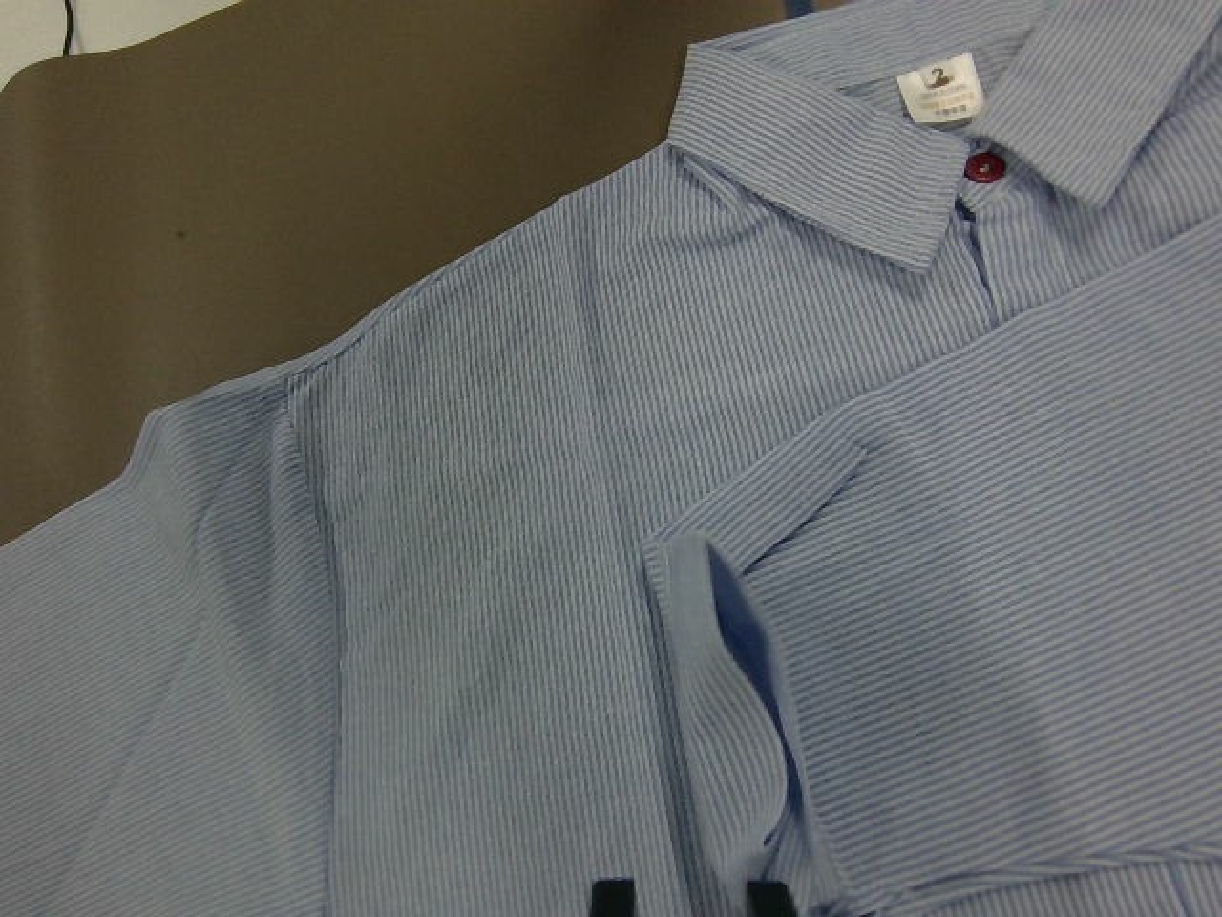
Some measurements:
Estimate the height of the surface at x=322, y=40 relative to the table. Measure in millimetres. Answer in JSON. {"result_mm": 0}
